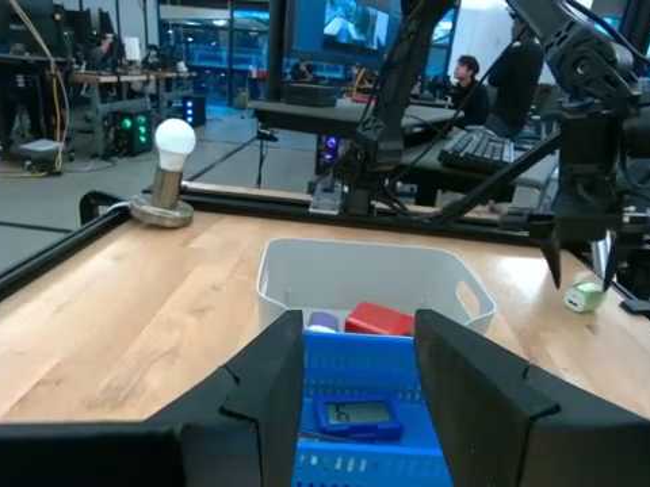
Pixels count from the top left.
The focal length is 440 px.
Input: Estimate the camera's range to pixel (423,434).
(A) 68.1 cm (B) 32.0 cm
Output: (B) 32.0 cm
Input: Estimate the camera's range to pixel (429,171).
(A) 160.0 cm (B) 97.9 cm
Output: (B) 97.9 cm
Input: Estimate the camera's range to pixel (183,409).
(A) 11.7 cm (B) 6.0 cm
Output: (B) 6.0 cm
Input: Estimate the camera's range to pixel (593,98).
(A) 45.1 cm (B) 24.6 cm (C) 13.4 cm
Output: (A) 45.1 cm
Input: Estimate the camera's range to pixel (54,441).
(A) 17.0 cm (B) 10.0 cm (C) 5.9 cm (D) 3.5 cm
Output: (D) 3.5 cm
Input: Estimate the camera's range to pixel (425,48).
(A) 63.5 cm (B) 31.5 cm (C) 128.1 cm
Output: (A) 63.5 cm
